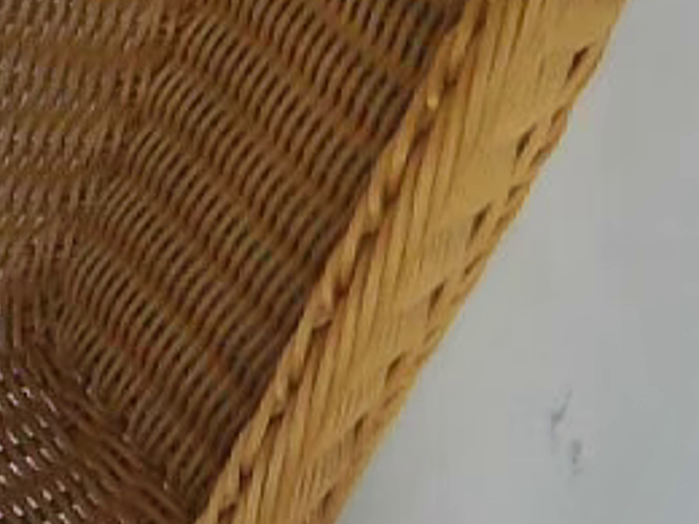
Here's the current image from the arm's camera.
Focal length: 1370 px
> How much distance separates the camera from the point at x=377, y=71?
Maybe 34.8 cm.
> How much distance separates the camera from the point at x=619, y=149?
Maybe 31.7 cm.
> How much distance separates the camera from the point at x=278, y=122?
Maybe 37.2 cm.
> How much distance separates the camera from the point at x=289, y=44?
Maybe 36.7 cm.
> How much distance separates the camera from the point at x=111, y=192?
Maybe 42.0 cm.
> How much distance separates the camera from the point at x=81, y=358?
Maybe 43.2 cm.
